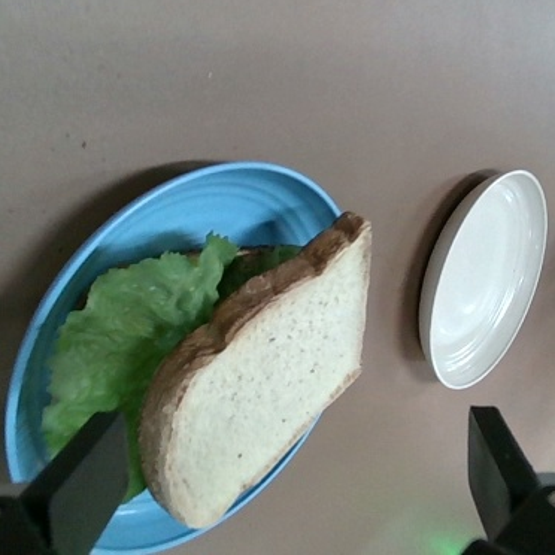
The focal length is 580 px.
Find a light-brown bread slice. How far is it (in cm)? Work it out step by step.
Location: (245, 384)
Opposite edges: (147, 484), (369, 263)
Apparent size = √((369 - 147)² + (484 - 263)²) = 313 px
Real size ≈ 13.2 cm
Depth = focal length · real size / apparent size = 580 · 13.2 / 313 = 24.5 cm
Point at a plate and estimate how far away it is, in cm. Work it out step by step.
Location: (484, 270)
Opposite edges: (445, 384), (517, 170)
Apparent size = √((517 - 445)² + (384 - 170)²) = 226 px
Real size ≈ 19.5 cm
Depth = focal length · real size / apparent size = 580 · 19.5 / 226 = 50.0 cm
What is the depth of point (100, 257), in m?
0.236
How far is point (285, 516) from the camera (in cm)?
40.5
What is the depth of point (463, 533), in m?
0.693
